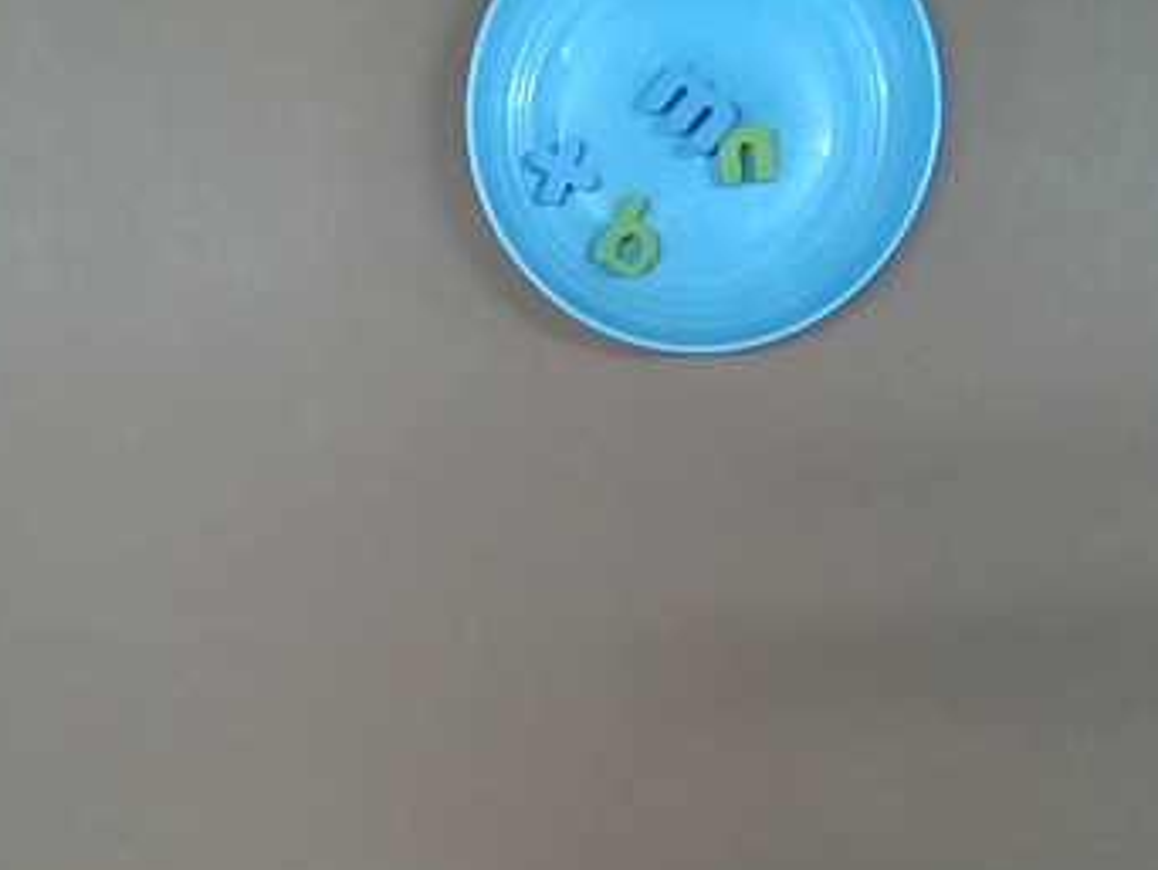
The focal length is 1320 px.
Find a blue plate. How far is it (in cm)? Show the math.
Pixel: (705, 76)
Edges: (468, 106), (939, 106)
Span in the image = 939 - 468 = 471 px
True span ~ 19.7 cm
Distance = focal length * true span / span in the image = 1320 * 19.7 / 471 = 55.2 cm
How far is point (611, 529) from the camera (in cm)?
60.8
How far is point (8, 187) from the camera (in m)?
0.587
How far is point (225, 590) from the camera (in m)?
0.618
